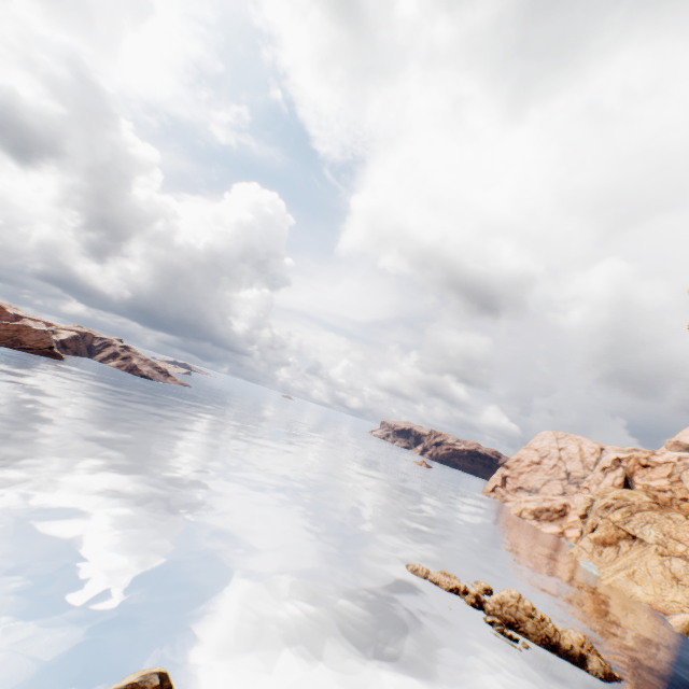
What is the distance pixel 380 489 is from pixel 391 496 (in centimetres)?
399

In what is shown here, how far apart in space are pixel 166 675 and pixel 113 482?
23.5 metres

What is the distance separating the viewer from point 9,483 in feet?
88.2

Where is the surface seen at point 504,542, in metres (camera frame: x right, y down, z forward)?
(27.35, 33.80, 58.94)

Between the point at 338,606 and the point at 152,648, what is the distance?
42.2ft

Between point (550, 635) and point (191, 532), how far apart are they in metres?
30.9

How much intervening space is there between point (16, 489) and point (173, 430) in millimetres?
36162

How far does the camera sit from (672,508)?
65625 mm

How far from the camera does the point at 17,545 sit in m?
20.6

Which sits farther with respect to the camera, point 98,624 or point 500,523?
point 500,523

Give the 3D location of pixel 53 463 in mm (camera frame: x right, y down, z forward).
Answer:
(-27869, 11385, 32969)

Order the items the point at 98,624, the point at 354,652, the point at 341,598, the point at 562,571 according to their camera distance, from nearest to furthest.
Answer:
the point at 98,624 < the point at 354,652 < the point at 341,598 < the point at 562,571

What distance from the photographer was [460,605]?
102ft

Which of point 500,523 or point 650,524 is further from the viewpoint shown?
point 500,523

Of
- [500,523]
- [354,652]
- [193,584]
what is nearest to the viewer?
[354,652]

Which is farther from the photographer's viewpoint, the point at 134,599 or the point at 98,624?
the point at 134,599

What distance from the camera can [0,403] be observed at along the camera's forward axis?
45656 mm

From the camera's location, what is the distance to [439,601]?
30594 millimetres

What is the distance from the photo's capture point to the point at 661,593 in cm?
4953

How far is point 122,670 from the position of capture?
49.3ft

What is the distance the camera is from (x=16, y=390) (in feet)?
179

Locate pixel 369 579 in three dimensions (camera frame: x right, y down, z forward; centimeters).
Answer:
(223, 2072, 3034)

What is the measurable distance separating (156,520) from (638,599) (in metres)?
66.1
